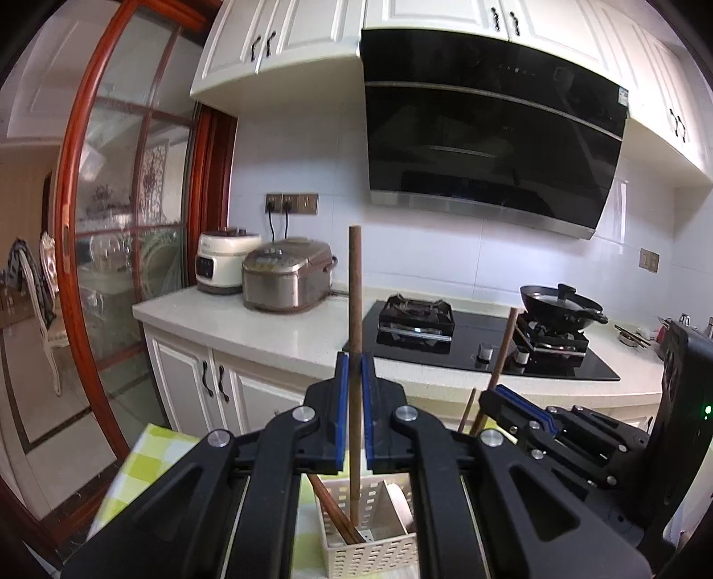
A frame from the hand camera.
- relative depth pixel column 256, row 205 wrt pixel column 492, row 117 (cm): 55.1
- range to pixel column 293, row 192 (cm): 112.2
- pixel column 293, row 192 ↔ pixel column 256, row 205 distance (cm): 20.4
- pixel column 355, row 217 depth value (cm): 108.3
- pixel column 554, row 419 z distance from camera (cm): 12.4
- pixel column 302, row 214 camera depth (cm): 113.5
